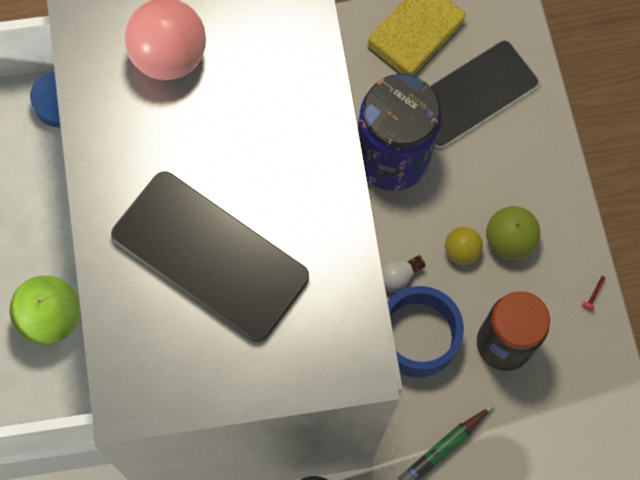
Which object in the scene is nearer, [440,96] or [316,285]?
[316,285]

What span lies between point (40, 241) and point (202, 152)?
0.680ft

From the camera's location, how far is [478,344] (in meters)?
1.489

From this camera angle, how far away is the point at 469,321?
1515 mm

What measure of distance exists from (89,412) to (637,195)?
1.425 metres

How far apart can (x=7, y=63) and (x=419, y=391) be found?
57.1cm

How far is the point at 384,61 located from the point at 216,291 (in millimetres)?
604

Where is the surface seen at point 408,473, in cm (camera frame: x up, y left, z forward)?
(-25.0, -9.5, 144.8)

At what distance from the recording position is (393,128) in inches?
56.03

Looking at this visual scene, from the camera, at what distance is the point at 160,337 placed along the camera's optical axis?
3.512ft

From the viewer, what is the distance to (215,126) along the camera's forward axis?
3.685 feet

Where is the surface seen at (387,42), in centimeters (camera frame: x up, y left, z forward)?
(23.1, -7.9, 158.0)

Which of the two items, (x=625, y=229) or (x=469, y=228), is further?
(x=625, y=229)

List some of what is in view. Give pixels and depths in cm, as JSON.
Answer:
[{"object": "marker", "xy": [443, 447], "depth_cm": 145.6}, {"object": "phone", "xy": [481, 90], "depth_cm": 158.8}]

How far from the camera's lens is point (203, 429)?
1053 millimetres

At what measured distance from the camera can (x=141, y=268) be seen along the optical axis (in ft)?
3.565

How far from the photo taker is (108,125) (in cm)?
112.1
